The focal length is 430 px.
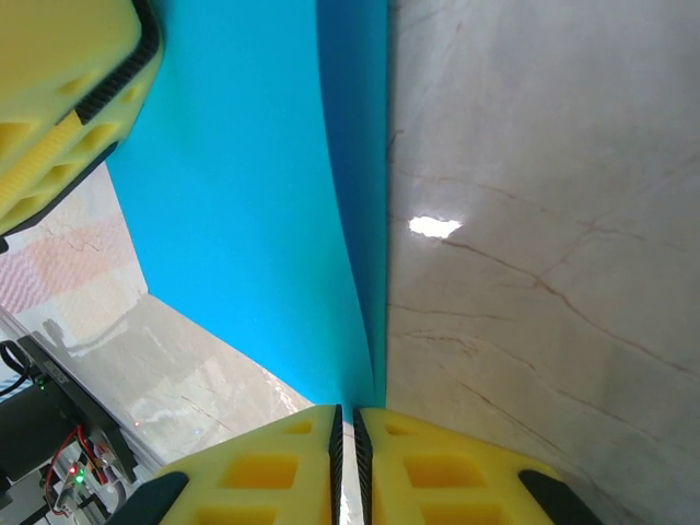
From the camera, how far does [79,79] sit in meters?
0.06

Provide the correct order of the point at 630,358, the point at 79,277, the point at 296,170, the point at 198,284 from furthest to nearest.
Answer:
the point at 79,277, the point at 198,284, the point at 296,170, the point at 630,358

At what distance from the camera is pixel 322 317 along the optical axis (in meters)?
0.08

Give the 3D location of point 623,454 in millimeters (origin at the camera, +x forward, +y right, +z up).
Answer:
(56, 36, -25)

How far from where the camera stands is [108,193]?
0.13 meters

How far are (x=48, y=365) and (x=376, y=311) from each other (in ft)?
1.36

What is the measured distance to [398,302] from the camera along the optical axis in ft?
0.23

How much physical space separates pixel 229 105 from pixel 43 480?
1.642 feet

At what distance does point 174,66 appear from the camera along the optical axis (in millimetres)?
78

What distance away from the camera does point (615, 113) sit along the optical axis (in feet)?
0.13

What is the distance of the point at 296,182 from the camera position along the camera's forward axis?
0.07 m

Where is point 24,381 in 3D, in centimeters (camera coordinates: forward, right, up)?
(38.5, -29.0, -10.6)

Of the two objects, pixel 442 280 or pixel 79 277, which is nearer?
pixel 442 280

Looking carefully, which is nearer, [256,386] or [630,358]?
[630,358]

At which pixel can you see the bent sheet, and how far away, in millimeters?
(242, 219), 87 millimeters

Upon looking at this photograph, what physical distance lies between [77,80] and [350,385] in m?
0.07

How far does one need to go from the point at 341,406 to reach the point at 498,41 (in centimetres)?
6.8

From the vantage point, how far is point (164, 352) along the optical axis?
16.2 cm
